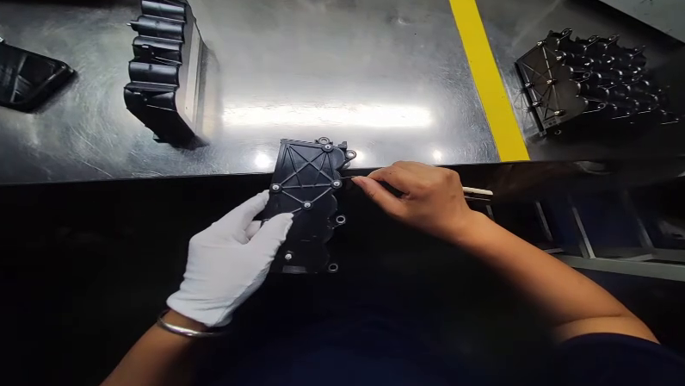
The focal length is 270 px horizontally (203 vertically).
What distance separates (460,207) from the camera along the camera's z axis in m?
0.25

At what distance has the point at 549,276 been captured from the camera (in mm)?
248

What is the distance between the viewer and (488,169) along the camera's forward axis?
2.463 ft

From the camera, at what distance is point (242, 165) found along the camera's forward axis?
313 mm

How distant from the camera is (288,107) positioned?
33.1 centimetres

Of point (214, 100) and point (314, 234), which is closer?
point (314, 234)

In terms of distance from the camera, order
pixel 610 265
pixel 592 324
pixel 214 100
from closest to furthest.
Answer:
pixel 592 324
pixel 214 100
pixel 610 265

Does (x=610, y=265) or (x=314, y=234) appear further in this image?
(x=610, y=265)

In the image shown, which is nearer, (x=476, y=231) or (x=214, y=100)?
(x=476, y=231)

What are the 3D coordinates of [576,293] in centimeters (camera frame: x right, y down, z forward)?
(22.5, 12.8, 24.5)

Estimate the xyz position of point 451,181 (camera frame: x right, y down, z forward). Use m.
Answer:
(0.104, -0.015, 0.243)

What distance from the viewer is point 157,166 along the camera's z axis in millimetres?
304

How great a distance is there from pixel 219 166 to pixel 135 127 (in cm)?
10.0

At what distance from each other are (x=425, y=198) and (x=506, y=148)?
22.8 centimetres

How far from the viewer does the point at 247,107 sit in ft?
1.07

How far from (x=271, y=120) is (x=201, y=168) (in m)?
0.10

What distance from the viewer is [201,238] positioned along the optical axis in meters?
0.23

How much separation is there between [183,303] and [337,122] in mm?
272

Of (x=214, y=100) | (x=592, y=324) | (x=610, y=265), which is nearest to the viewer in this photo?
(x=592, y=324)

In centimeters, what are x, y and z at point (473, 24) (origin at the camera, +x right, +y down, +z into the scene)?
(21.9, -37.3, 40.4)

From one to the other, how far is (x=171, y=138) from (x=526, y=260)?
39.5cm

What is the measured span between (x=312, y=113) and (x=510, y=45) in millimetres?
386

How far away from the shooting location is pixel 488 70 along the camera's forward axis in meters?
0.38
